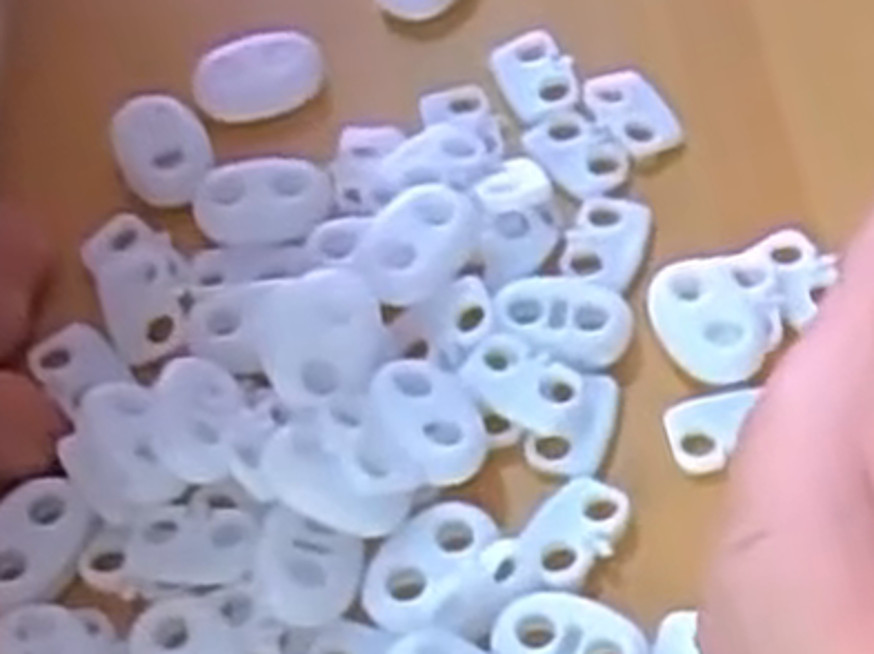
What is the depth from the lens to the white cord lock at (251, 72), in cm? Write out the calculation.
Edges: (192, 78), (325, 78)
True size across the view ≈ 2.3 cm
Size in the image = 325 − 192 = 133 px
Focal length ≈ 1770 px
Distance = focal length × true size ÷ size in the image = 1770 × 2.3 ÷ 133 = 30.6 cm
